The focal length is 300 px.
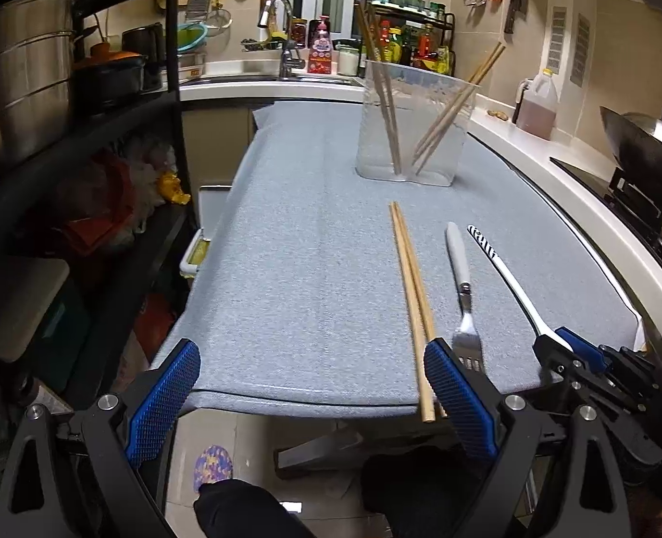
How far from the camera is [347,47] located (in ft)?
3.493

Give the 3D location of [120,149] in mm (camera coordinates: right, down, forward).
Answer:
(-647, -367, 690)

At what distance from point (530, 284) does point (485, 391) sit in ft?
0.752

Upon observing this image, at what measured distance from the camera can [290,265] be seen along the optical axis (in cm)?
22.9

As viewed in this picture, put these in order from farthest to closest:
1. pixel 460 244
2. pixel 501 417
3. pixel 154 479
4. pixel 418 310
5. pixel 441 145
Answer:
pixel 154 479 → pixel 441 145 → pixel 460 244 → pixel 418 310 → pixel 501 417

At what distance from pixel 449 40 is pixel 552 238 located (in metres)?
1.207

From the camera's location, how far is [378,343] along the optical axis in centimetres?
18.3

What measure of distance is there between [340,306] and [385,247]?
0.084 m

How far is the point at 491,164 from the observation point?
500 mm

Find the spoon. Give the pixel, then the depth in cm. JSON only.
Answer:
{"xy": [512, 285], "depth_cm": 24.2}

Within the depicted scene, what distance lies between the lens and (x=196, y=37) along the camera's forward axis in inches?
32.29

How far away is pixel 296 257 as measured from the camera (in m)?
0.237

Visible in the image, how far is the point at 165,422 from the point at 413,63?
140.9 centimetres

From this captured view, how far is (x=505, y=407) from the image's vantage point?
6.6 cm

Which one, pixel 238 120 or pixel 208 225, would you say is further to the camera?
pixel 208 225

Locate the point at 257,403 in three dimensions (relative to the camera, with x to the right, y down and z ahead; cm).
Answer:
(-3.8, 7.3, 14.5)

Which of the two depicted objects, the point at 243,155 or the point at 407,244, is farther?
the point at 243,155

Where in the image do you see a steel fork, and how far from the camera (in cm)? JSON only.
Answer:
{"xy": [464, 302], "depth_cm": 21.5}

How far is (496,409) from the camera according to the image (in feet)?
0.221
